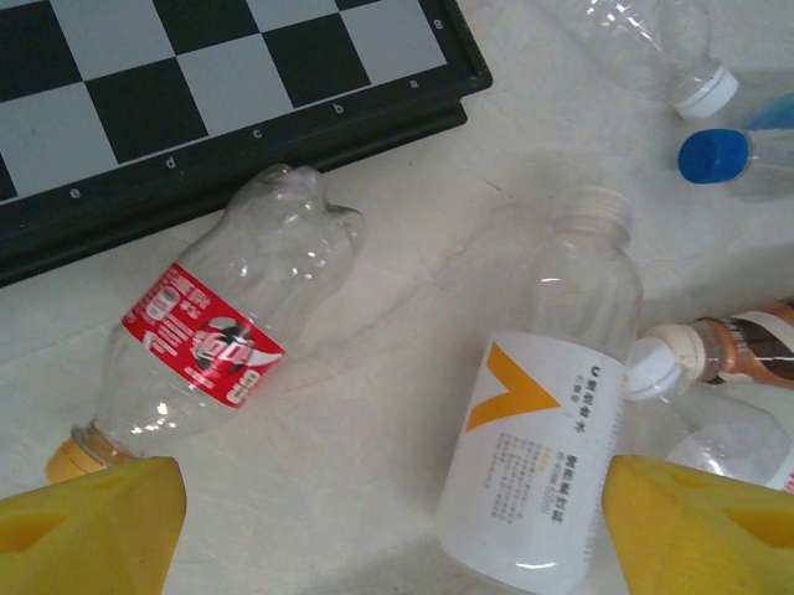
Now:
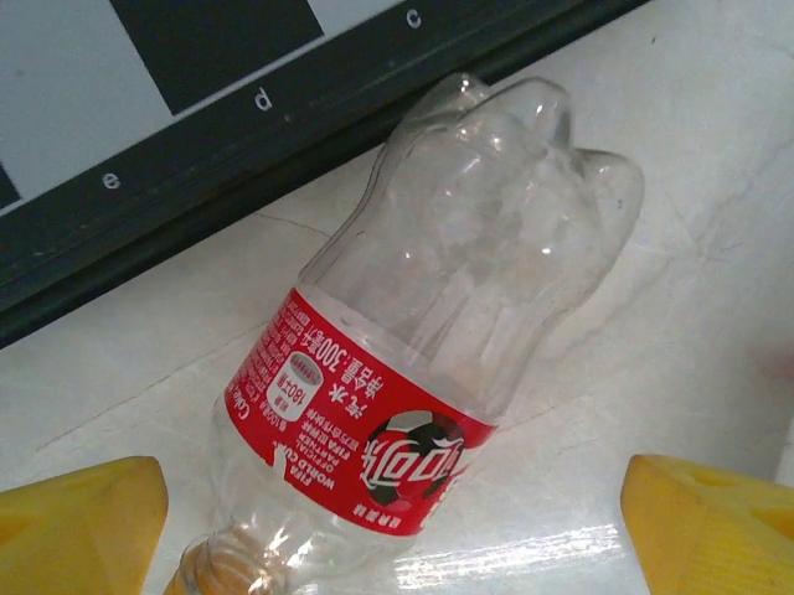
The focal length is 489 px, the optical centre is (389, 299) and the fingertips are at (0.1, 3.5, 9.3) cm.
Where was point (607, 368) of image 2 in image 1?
[377, 350]
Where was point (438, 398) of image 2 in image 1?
[240, 313]
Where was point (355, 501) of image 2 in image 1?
[187, 364]
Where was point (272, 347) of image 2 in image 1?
[155, 288]
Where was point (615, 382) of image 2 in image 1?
[382, 360]
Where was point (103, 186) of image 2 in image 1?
[70, 195]
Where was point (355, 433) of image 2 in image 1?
[191, 326]
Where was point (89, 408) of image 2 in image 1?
[19, 349]
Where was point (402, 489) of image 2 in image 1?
[215, 363]
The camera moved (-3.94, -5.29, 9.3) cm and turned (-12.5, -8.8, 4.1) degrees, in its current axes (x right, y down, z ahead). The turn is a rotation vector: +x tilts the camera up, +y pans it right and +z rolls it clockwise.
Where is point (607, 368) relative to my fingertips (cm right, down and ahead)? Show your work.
In image 1: (377, 350)
Lens distortion: small
With the camera's turn undone = (377, 350) rotated by (12.5, 8.8, -4.1) degrees = (453, 241)
Disparity in x = 453 − 607 = -154 px
Pixels from centre = 453 − 389 = 64 px
Depth = (focal length × move right − pixels from centre × move ahead) / disparity = (489 × (-3.94) − 64 × 9.3) / (-154) = (-1926.66 − 595.2) / (-154) = -2521.86 / (-154) = 16.4 cm
Right of the camera = (x − centre x) × depth / focal length = (607 − 389) × 16.4 / 489 = 7.3 cm
Down from the camera = (y − centre y) × depth / focal length = (368 − 299) × 16.4 / 489 = 2.3 cm
Offset = (right, down, depth) − fingertips = (7.3, 2.3, 16.4) − (0.1, 3.5, 9.3) = (7.2, -1.2, 7.1) cm
Would closing now pinch that exact spot? no
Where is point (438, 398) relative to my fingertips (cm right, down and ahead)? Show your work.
In image 1: (240, 313)
Lens distortion: small
With the camera's turn undone = (240, 313) rotated by (12.5, 8.8, -4.1) degrees = (315, 214)
Disparity in y = 214 − 398 = -184 px
Pixels from centre = 214 − 299 = -85 px
Depth = (focal length × move down − pixels from centre × move ahead) / disparity = (489 × (-5.29) − (-85) × 9.3) / (-184) = (-2586.81 − (-790.5)) / (-184) = -1796.31 / (-184) = 9.8 cm
Right of the camera = (x − centre x) × depth / focal length = (438 − 389) × 9.8 / 489 = 1.0 cm
Down from the camera = (y − centre y) × depth / focal length = (398 − 299) × 9.8 / 489 = 2.0 cm
Offset = (right, down, depth) − fingertips = (1.0, 2.0, 9.8) − (0.1, 3.5, 9.3) = (0.9, -1.5, 0.5) cm
Would closing now pinch that exact spot? maybe
